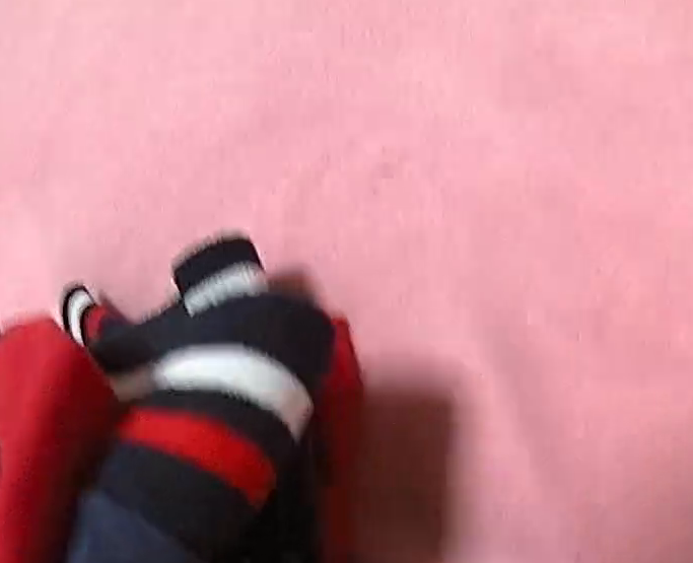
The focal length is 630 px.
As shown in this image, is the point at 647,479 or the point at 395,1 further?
the point at 395,1

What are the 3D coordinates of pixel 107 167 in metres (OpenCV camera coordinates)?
(-0.094, -0.049, 0.237)

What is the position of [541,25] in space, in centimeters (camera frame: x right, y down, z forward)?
(4.5, -5.9, 12.9)

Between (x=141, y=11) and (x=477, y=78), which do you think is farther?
(x=141, y=11)

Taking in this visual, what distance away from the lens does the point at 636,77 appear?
0.113 meters

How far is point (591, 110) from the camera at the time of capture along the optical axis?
0.387 ft

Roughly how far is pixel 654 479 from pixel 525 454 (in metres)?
0.025

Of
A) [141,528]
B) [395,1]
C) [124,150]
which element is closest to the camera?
[141,528]

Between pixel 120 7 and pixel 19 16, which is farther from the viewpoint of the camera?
pixel 19 16

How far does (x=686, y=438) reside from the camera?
92mm

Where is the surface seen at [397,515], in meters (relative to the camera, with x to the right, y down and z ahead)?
(0.011, 0.047, 0.122)

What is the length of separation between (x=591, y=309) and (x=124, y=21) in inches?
9.87

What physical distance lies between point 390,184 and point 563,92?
0.151ft

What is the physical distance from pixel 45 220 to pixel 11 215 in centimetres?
5.3

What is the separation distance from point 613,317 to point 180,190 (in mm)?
142

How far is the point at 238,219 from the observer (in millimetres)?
176

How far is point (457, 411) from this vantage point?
0.120 metres

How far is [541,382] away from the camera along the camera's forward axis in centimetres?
11.1

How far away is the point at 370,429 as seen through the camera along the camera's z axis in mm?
132

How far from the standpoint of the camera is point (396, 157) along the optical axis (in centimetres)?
14.6

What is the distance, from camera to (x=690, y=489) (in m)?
0.089

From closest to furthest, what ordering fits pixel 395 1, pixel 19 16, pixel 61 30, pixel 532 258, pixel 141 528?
pixel 141 528
pixel 532 258
pixel 395 1
pixel 61 30
pixel 19 16

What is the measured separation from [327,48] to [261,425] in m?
0.113
